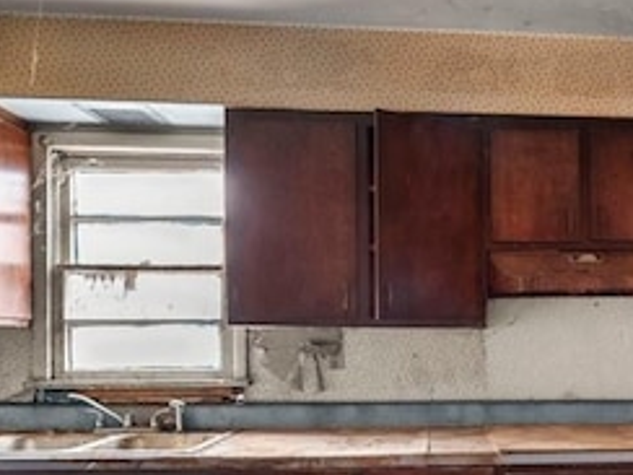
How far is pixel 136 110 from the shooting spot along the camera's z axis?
3.37 m

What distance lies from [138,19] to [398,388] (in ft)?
5.86

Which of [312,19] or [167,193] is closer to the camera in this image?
[312,19]

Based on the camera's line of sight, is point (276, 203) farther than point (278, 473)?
Yes

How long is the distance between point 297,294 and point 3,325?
4.15ft

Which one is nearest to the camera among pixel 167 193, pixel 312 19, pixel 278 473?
pixel 278 473

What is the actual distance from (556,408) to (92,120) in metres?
2.34

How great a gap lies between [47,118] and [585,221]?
2282 mm

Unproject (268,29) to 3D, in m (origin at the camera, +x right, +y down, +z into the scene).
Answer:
(-0.15, -0.80, 3.22)

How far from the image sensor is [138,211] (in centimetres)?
371

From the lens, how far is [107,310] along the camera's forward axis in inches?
144

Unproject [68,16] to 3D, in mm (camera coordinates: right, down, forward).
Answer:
(-891, -821, 3308)

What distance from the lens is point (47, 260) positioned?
367 centimetres

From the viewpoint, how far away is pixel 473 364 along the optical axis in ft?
10.7

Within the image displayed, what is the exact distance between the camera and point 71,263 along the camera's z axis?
369 centimetres

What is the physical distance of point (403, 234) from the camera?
9.96 feet

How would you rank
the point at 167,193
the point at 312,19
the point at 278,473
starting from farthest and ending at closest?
the point at 167,193 > the point at 312,19 > the point at 278,473

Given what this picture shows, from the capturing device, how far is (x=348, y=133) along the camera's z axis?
10.3ft

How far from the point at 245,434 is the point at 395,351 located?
0.71m

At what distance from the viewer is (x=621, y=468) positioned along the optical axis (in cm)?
247

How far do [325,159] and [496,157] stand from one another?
682 millimetres

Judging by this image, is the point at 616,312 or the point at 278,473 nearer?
the point at 278,473

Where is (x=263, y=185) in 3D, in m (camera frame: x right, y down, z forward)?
(-0.18, -0.19, 3.17)
